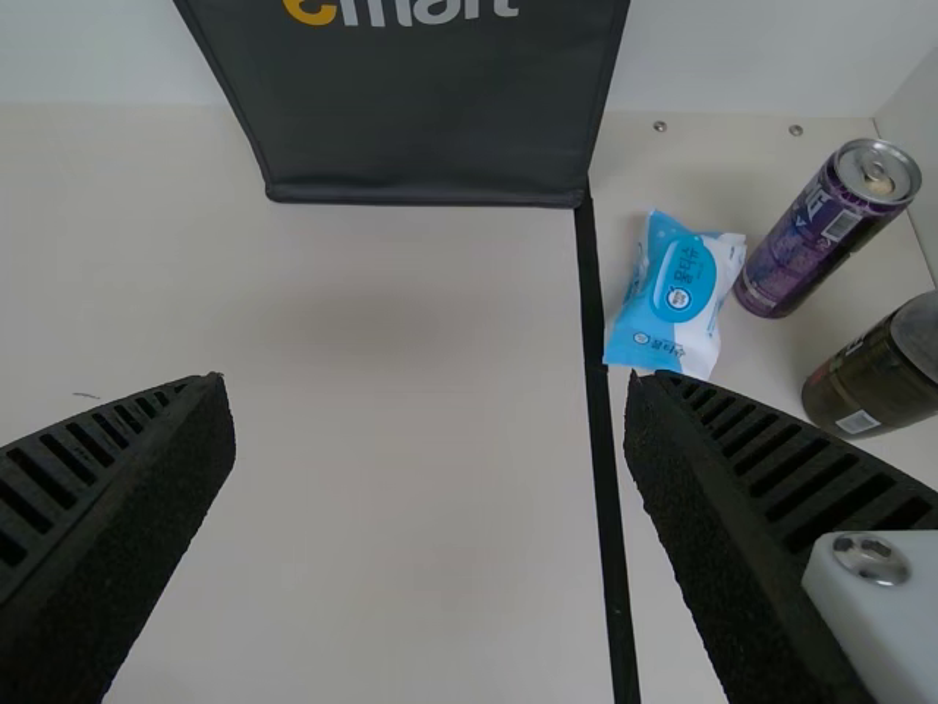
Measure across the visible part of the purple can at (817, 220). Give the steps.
Real size ≈ 5.5 cm
Edges: (797, 198), (849, 256)
Size in pixels = √((849 − 797)² + (256 − 198)²) = 78 px
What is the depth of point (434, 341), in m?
0.484
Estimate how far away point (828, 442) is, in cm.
8.4
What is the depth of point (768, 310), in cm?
48.3
